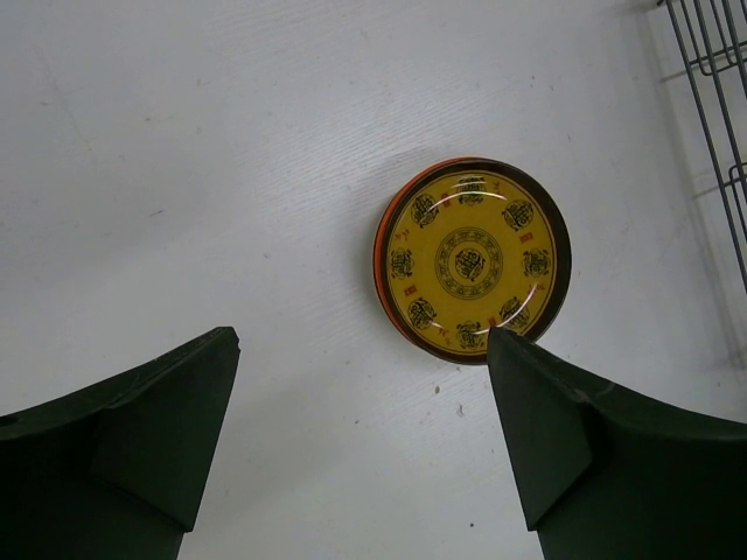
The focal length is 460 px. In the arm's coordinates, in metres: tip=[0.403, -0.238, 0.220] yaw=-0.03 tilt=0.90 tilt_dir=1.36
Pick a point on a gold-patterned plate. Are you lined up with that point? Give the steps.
Gold-patterned plate: pixel (473, 245)
Where the gripper would land if lowered straight down: (311, 306)
Offset right in the picture ≈ 0.119 m
Offset up in the picture ≈ 0.046 m
Picture right, in the arm's axes = (cos(yaw), sin(yaw)) = (cos(-0.03), sin(-0.03)) = (1.000, -0.030)
Picture up, in the arm's axes = (-sin(yaw), cos(yaw)) = (0.030, 1.000)
Move = offset right × picture right + offset up × picture up = 0.119 × (1.000, -0.030) + 0.046 × (0.030, 1.000) = (0.120, 0.042) m
New position = tip + move = (0.403, -0.238) + (0.120, 0.042) = (0.523, -0.196) m
Length of the move = √(0.120² + 0.042²) = 0.127 m
Lined up (within 0.02 m)? 0.127 ≥ 0.02, so no
